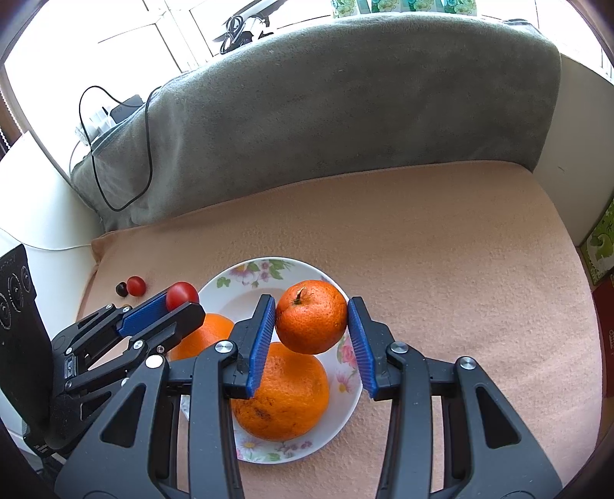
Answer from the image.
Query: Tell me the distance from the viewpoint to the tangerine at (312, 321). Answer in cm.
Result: 10.6 cm
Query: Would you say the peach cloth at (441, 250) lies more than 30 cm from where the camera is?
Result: No
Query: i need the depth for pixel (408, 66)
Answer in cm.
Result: 15.6 cm
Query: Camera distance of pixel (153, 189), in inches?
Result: 11.8 in
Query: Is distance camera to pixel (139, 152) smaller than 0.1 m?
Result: No
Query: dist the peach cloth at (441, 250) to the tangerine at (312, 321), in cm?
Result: 15.5 cm
